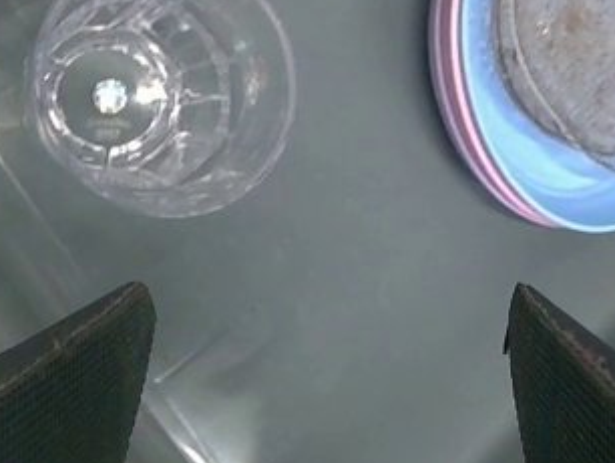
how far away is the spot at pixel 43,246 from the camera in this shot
12.4 inches

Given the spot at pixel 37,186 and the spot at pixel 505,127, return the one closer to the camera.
the spot at pixel 37,186

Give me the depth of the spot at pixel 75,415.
4.5 inches

